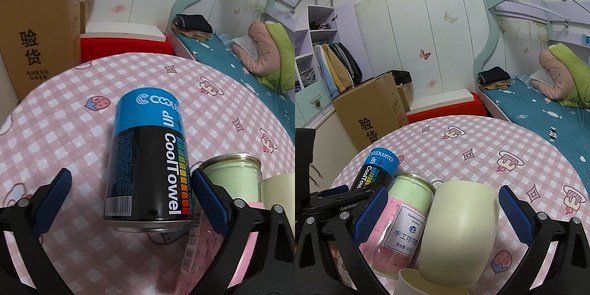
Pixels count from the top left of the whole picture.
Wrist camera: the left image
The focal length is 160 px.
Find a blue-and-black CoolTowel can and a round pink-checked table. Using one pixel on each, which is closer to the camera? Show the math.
Blue-and-black CoolTowel can: pixel (146, 155), depth ≈ 10.0 cm
Round pink-checked table: pixel (79, 118), depth ≈ 18.5 cm
Comparison: 10.0 < 18.5
Closer to the camera: blue-and-black CoolTowel can
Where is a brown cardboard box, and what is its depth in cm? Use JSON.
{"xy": [35, 43], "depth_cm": 64.1}
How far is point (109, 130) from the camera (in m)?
0.18
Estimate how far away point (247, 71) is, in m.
1.02
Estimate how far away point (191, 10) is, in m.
1.17
